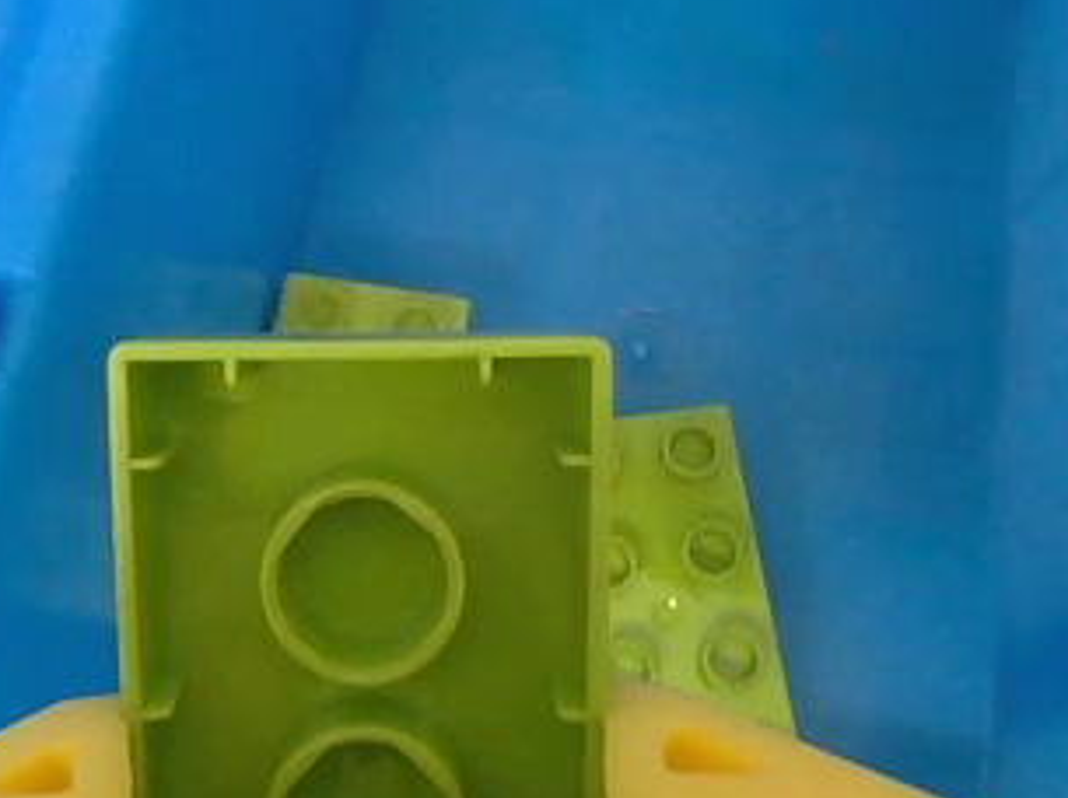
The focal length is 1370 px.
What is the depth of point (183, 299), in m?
0.190
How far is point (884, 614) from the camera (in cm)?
22.2
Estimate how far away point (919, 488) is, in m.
0.229
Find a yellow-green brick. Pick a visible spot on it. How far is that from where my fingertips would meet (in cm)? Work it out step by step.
Where the fingertips would meet: pixel (363, 771), depth ≈ 9.3 cm
Yellow-green brick: pixel (362, 568), depth ≈ 8.3 cm
Forward = object depth − fingertip depth = 8.3 − 9.3 = -1.0 cm
Right of the fingertips ≈ 0.0 cm
Down from the fingertips ≈ -1.6 cm
Straight-line distance = √(forward² + right² + down²) = √((-1.0)² + 0.0² + (-1.6)²) = 1.9 cm
